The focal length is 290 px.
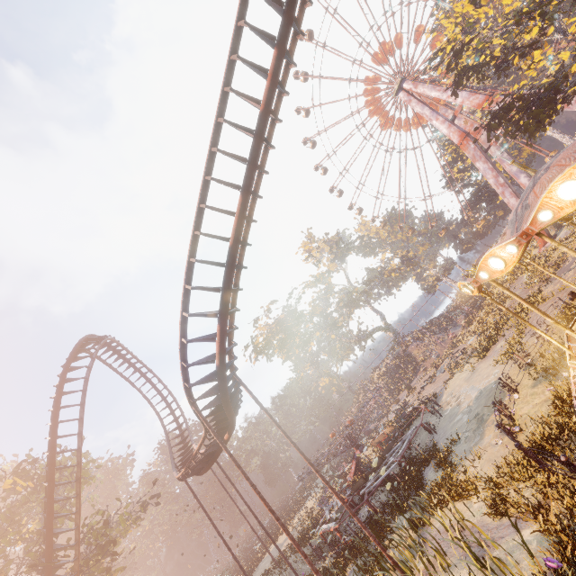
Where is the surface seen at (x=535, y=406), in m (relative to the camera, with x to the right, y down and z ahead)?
(9.92, 4.75, 11.56)

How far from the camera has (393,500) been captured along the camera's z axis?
15547 mm

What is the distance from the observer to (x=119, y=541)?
948 inches

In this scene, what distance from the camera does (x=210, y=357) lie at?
10.8m

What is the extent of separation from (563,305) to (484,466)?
972 centimetres

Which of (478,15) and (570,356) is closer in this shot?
(570,356)

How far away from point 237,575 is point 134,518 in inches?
751

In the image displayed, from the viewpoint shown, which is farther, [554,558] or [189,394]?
[189,394]

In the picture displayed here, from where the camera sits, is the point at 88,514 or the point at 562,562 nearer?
the point at 562,562

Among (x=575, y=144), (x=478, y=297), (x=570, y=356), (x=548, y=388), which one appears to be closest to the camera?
(x=575, y=144)

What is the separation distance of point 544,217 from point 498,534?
8728 mm

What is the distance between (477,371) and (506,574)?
1642 cm

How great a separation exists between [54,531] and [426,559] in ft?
69.4

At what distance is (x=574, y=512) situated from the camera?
23.2 ft

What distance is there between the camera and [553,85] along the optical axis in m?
20.0

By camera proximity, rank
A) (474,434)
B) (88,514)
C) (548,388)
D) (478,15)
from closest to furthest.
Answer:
1. (548,388)
2. (474,434)
3. (478,15)
4. (88,514)

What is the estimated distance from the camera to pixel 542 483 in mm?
8242

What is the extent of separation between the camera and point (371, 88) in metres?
44.0

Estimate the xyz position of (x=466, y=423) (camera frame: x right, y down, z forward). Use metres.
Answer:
(9.71, 7.36, 15.66)

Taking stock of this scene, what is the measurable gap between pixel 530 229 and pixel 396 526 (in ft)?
39.1

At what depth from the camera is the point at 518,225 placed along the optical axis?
8.25 metres

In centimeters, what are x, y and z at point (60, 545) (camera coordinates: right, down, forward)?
(-1371, 1556, 1738)

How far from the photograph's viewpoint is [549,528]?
6875 mm
